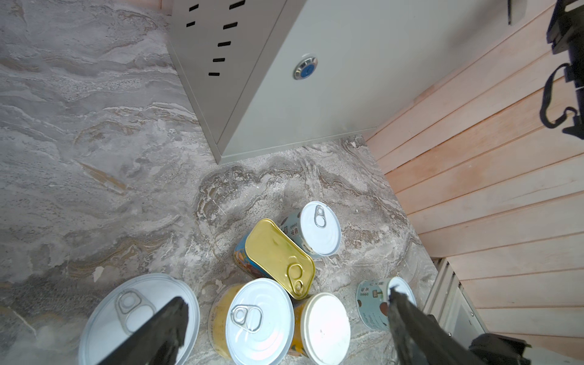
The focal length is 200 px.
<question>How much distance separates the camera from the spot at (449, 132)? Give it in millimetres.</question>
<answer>531mm.</answer>
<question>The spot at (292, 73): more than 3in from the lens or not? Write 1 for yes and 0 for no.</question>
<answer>1</answer>
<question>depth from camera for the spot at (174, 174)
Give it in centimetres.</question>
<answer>27.2cm.</answer>
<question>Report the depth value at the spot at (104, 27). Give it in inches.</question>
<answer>11.7in.</answer>
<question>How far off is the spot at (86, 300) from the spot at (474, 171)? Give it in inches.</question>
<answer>29.4in.</answer>
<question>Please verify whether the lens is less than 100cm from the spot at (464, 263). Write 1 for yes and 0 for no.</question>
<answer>1</answer>
